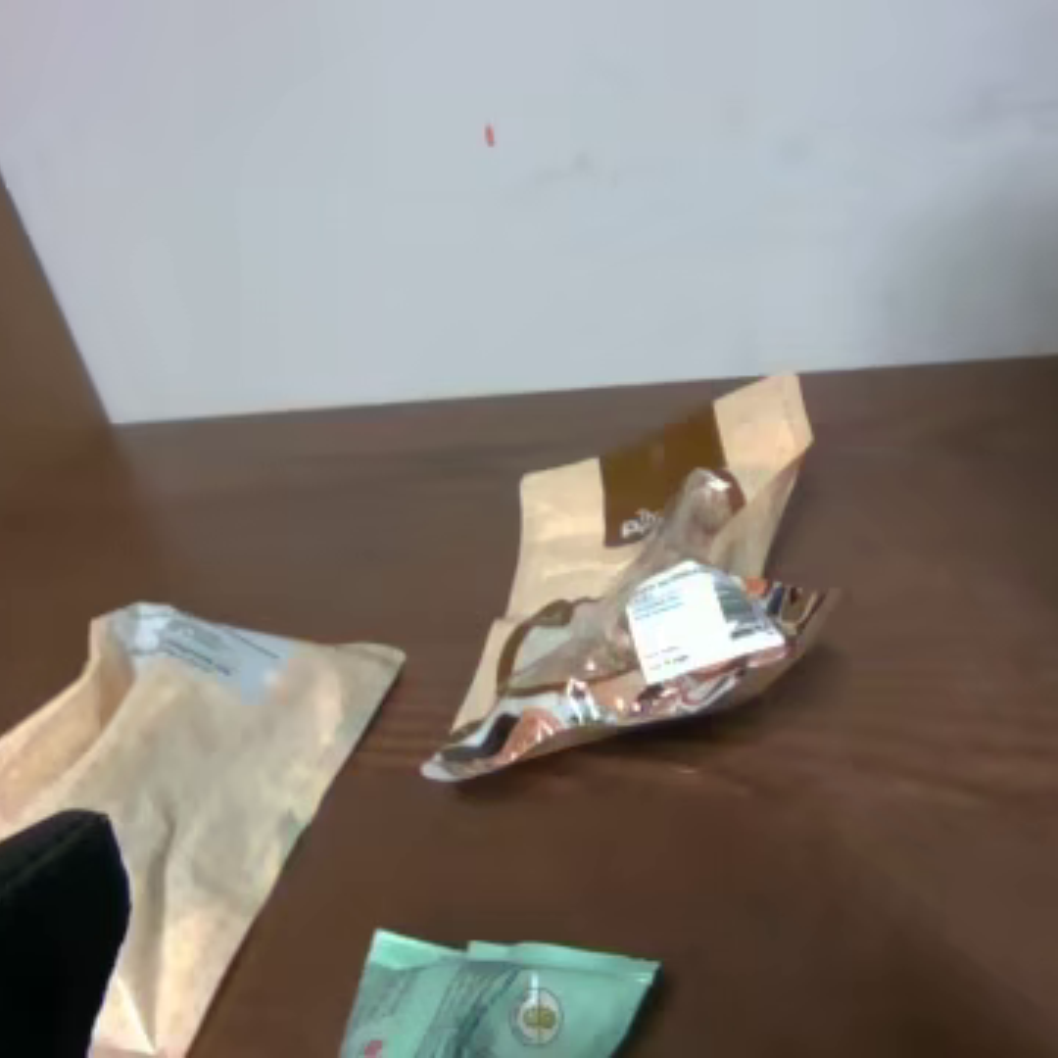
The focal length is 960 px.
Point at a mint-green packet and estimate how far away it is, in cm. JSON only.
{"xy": [495, 1000], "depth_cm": 23.2}
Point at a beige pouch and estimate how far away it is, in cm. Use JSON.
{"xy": [195, 739], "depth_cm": 34.8}
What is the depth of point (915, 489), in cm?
47.3
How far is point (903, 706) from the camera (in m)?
0.348
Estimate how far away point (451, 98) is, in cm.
56.8
